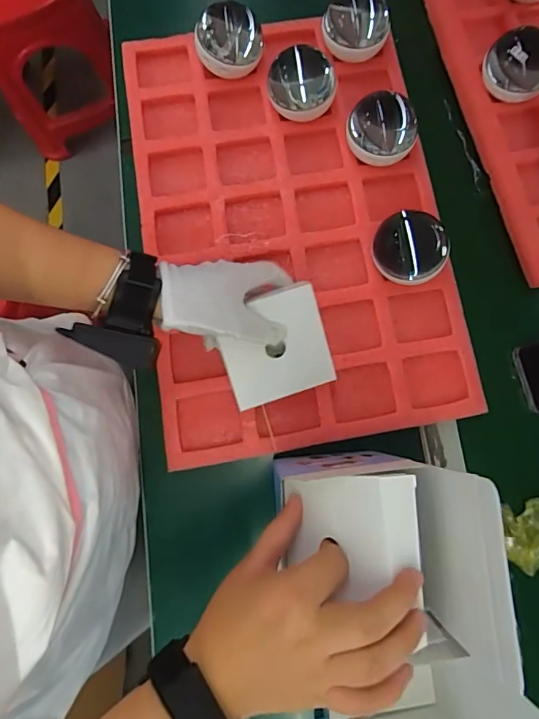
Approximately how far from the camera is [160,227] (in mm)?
505

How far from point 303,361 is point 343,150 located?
258 millimetres

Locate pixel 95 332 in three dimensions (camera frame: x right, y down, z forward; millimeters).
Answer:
(-143, -26, 381)

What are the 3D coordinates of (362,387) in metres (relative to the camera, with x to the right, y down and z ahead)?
(0.099, 0.026, 0.482)

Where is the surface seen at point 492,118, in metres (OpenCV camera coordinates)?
(0.269, -0.291, 0.494)

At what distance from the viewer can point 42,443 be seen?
307 mm

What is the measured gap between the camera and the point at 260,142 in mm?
498

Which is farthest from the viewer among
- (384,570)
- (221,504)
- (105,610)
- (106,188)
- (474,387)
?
(106,188)

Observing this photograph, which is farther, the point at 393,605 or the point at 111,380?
the point at 111,380

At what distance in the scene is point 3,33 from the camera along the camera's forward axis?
0.888 meters

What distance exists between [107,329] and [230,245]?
17.3cm

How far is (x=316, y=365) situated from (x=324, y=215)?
195 millimetres

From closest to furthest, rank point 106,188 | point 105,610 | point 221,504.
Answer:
point 105,610 < point 221,504 < point 106,188

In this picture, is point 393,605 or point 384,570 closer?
point 393,605

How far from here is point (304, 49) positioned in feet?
1.417

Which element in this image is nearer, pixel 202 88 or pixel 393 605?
pixel 393 605

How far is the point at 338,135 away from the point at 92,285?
1.109ft

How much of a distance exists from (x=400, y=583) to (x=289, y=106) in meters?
0.449

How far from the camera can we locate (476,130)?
499 millimetres

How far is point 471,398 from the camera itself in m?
0.476

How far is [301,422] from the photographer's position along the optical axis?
0.485 meters

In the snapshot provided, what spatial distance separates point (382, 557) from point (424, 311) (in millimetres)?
262

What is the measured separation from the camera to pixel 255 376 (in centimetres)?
44.5
